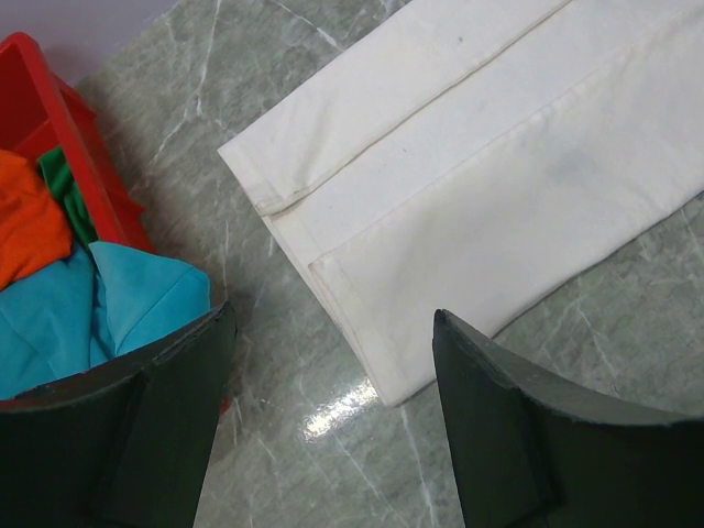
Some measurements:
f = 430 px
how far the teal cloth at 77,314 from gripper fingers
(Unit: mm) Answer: Approx. 297 mm.
